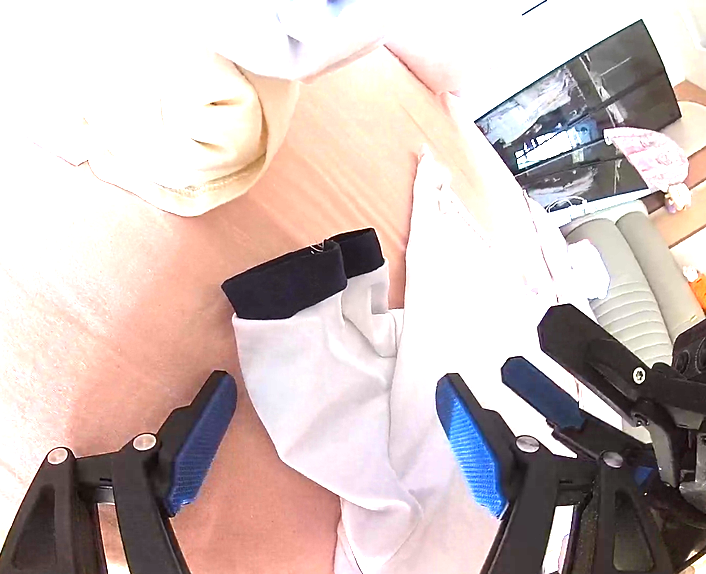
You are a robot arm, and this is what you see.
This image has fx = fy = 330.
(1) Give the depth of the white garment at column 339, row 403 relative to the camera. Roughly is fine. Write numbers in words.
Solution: Thirteen centimetres.
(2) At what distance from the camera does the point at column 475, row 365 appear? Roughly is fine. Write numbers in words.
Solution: Twenty-five centimetres.
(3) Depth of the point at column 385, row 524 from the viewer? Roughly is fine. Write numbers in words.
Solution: Twelve centimetres.
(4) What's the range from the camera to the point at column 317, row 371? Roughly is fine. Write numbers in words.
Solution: Thirteen centimetres.
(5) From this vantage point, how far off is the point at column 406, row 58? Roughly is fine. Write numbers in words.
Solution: Sixty-eight centimetres.
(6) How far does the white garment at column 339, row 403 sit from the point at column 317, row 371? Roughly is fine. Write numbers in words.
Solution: Two centimetres.
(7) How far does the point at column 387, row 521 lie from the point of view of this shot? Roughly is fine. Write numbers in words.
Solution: Twelve centimetres.
